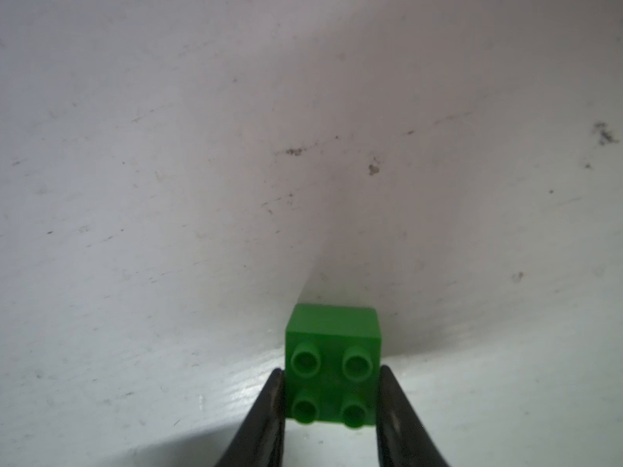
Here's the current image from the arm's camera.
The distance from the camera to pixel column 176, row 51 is 95 millimeters.
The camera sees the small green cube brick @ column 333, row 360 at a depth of 85 millimeters.
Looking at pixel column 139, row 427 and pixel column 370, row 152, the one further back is pixel column 139, row 427.
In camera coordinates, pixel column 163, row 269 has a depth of 110 millimeters.
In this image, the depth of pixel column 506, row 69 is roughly 81 millimeters.
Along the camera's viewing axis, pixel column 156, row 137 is 101 millimeters out.
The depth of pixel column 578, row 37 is 77 millimeters.
